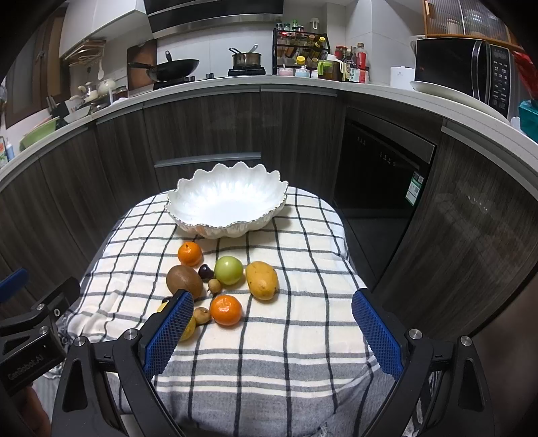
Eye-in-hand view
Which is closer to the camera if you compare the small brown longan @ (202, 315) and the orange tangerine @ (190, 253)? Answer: The small brown longan is closest.
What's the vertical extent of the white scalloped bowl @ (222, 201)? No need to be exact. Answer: It's 7 centimetres tall.
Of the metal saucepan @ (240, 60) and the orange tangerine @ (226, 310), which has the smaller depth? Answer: The orange tangerine is the nearer one.
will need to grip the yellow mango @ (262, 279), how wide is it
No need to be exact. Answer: It measures about 5 centimetres.
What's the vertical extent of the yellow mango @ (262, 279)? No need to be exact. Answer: Its top is 3 centimetres up.
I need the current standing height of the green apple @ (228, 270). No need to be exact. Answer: I'd say 4 centimetres.
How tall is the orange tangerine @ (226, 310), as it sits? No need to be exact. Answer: It stands 3 centimetres high.
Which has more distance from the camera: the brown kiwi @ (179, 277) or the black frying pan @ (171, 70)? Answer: the black frying pan
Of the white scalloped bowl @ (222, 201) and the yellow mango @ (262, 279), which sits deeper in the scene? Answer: I'd go with the white scalloped bowl.
